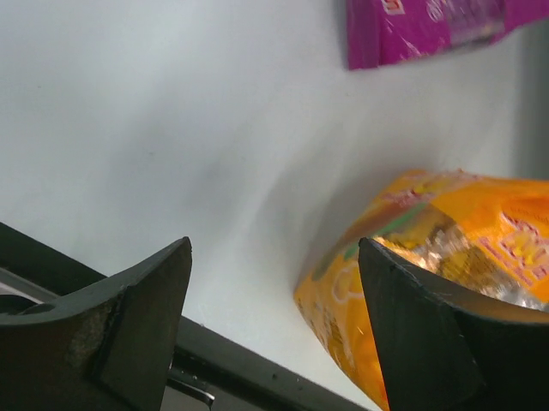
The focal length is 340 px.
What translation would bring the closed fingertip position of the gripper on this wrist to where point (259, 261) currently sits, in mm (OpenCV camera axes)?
(-12, 24, 112)

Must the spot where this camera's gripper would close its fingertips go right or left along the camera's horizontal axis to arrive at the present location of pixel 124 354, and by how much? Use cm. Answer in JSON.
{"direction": "left", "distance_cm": 3.8}

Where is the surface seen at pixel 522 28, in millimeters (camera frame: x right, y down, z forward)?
(226, -166, 306)

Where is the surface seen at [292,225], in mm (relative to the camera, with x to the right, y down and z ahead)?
(12, 14, 266)

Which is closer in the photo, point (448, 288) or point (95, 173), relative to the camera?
point (448, 288)

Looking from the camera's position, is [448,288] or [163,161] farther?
[163,161]

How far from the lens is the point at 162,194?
243 mm

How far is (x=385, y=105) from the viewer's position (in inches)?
10.99

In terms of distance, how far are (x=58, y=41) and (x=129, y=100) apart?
0.188ft

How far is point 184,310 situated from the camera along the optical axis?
25.0cm

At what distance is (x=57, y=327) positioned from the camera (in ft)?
0.200

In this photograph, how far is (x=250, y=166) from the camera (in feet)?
0.842

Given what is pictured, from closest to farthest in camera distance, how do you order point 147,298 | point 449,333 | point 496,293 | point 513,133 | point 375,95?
1. point 449,333
2. point 147,298
3. point 496,293
4. point 375,95
5. point 513,133

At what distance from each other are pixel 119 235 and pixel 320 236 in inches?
5.94

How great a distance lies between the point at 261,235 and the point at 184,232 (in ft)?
0.190

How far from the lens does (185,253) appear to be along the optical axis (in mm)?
144

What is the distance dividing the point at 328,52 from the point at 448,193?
0.490ft

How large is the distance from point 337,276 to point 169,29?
0.209m

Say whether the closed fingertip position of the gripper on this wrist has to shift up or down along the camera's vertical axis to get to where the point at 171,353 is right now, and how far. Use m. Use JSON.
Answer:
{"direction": "down", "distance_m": 0.036}

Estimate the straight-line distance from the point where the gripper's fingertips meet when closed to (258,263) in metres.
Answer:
0.115

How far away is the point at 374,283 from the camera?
0.422ft

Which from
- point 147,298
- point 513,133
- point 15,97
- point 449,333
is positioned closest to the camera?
point 449,333

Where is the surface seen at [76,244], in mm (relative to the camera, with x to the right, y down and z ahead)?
(-140, 25, 232)

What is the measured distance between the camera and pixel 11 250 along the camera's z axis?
8.72 inches

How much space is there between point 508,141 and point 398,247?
0.214 metres

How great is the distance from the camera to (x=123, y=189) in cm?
23.7
